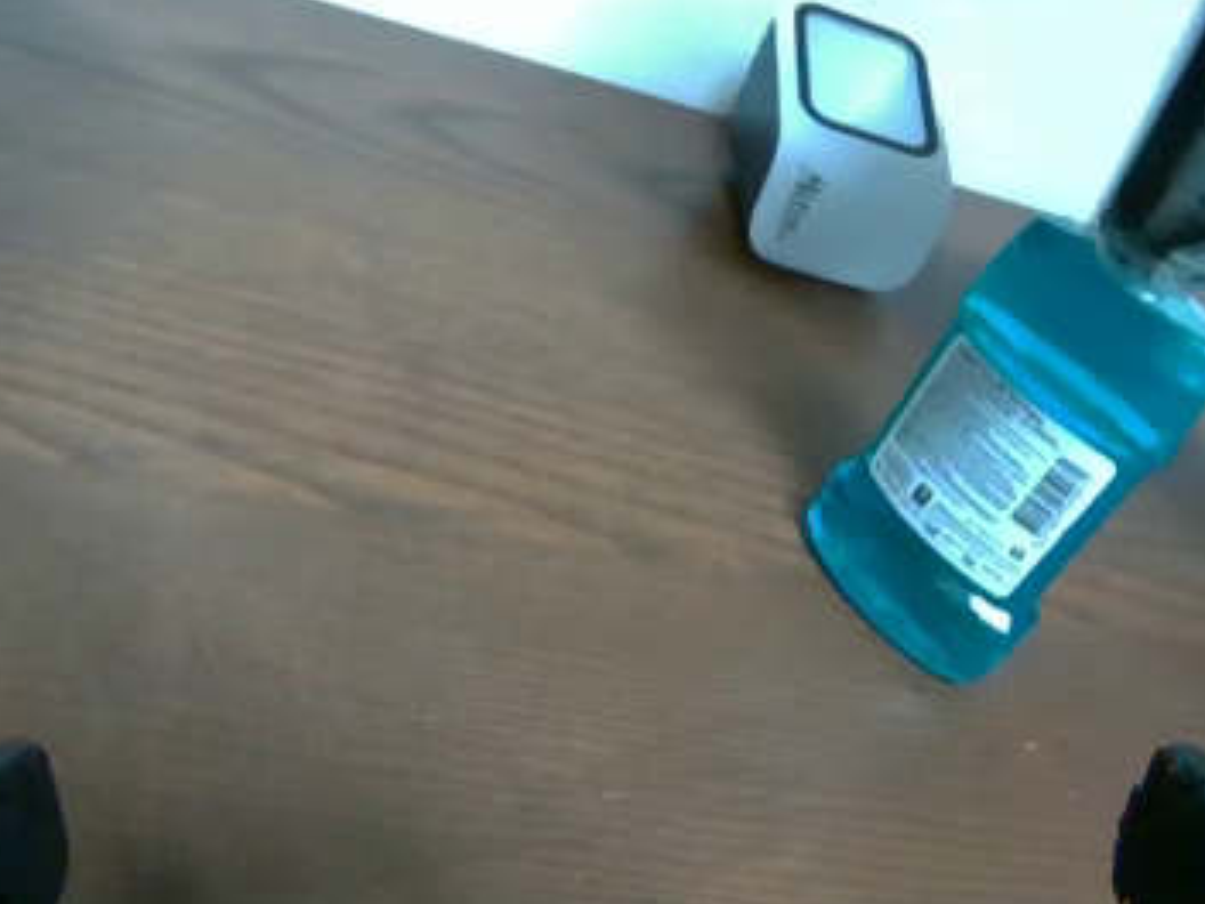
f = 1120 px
To put the white scanner dead centre, is aiming the camera a bit more to the right the correct fix?
yes
If y coordinates were measured upward from the bottom edge of the photo, which of the blue mouthwash bottle at (1008, 484) or the white scanner would have the smaller y?
the blue mouthwash bottle
If the arm reached for the image centre instead of the white scanner, which way would it need to shift to reach the white scanner, right or left?
right
Once the picture is rotated 180 degrees, which would have the larger top-origin y pixel value, the blue mouthwash bottle at (1008, 484) or the white scanner?
the white scanner
Judging sizes from this photo as if everything were the same distance away, would you overestimate or underestimate the size of the white scanner relative to the blue mouthwash bottle at (1008, 484)?
underestimate
